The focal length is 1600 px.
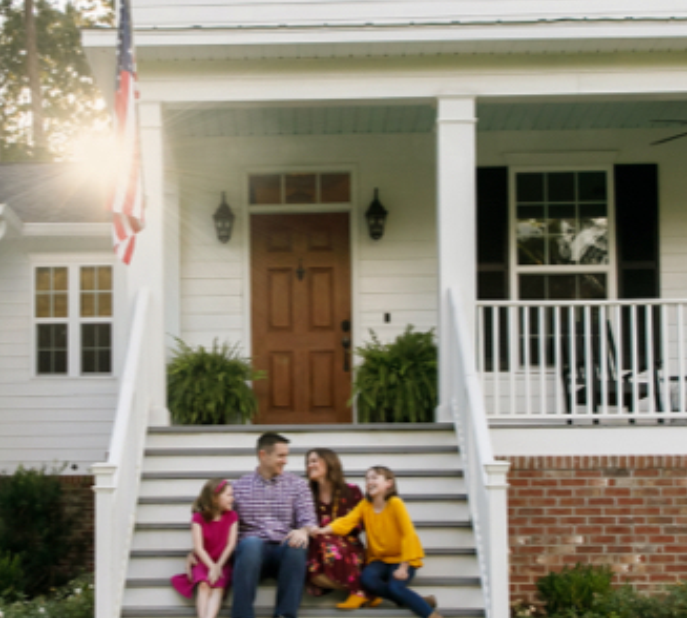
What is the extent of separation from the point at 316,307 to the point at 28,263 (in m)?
3.19

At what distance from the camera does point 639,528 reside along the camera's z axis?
1133 centimetres

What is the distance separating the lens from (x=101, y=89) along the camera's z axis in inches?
525

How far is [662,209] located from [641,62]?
7.18 ft

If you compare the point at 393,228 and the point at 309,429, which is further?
the point at 393,228

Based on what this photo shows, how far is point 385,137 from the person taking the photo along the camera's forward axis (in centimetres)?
1428

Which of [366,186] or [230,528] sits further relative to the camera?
[366,186]

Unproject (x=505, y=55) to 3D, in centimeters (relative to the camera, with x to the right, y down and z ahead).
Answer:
(122, -192, 1218)

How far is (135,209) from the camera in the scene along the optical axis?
36.0 ft

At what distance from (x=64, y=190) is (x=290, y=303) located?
3.84m

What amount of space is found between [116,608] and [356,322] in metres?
5.11

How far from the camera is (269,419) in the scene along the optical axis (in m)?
14.0

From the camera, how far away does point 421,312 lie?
14102 millimetres

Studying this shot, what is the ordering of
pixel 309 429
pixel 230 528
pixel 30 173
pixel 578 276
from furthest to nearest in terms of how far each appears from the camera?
pixel 30 173 → pixel 578 276 → pixel 309 429 → pixel 230 528

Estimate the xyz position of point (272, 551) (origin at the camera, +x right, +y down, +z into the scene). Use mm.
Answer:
(-449, 1515, 10004)

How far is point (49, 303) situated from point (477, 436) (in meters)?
6.44

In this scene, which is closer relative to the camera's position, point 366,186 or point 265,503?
point 265,503

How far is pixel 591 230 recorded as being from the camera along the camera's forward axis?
14107 millimetres

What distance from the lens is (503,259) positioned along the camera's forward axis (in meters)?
14.0

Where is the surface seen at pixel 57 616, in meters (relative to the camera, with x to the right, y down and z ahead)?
(-1.83, 1.97, 10.19)

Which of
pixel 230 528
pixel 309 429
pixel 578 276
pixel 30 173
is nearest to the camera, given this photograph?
pixel 230 528

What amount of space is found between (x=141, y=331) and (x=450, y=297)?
7.57ft

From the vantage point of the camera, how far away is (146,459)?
1137cm
